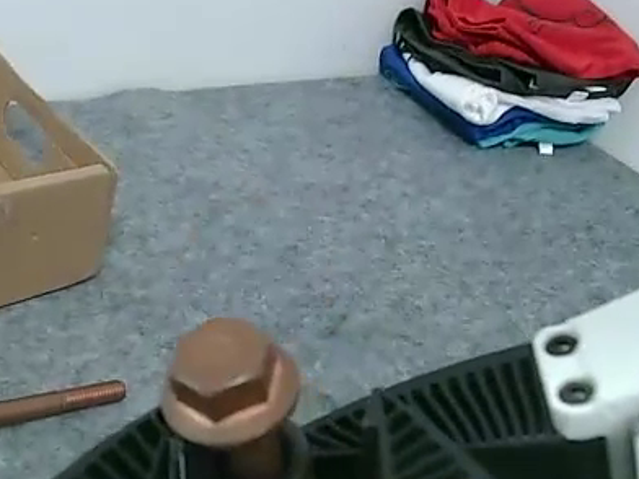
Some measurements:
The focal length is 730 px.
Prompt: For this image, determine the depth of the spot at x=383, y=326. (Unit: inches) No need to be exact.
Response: 16 inches

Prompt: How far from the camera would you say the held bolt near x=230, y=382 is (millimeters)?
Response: 103 millimeters

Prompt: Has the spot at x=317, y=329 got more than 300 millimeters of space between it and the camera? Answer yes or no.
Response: Yes

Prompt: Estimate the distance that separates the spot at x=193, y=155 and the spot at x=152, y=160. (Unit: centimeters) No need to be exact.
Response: 3 centimeters

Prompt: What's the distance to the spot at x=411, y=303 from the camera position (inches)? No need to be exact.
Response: 17 inches

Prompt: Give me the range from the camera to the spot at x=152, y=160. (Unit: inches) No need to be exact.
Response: 19 inches

